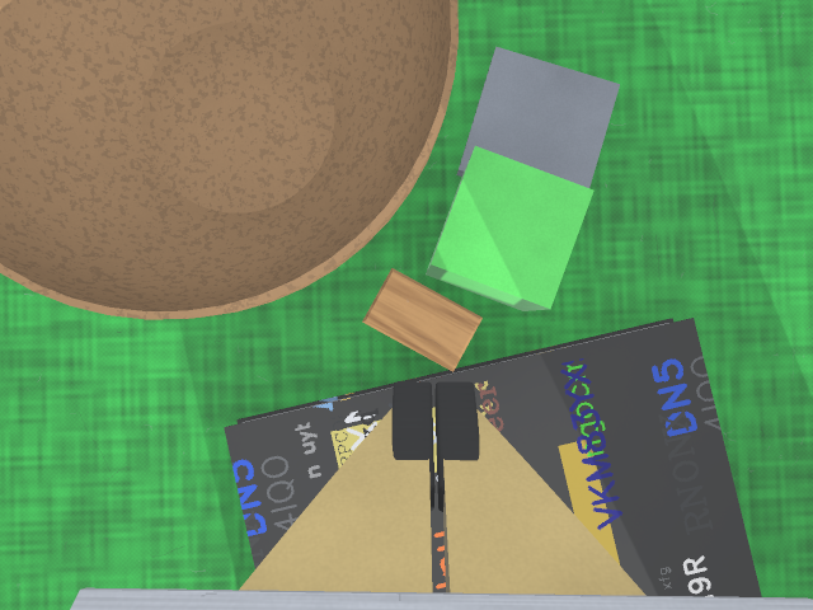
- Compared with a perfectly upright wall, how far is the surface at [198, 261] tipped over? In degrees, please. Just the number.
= 41
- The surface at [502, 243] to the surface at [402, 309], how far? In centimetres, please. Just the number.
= 5.1
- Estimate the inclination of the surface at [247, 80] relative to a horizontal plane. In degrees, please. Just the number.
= 0
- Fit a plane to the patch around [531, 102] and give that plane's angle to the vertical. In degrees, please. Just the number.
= 90
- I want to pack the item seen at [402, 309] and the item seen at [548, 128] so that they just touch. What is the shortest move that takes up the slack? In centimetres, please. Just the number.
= 5.2
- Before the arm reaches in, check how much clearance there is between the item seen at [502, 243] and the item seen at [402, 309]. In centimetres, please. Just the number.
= 1.0
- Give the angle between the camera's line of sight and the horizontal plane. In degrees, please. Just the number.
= 88
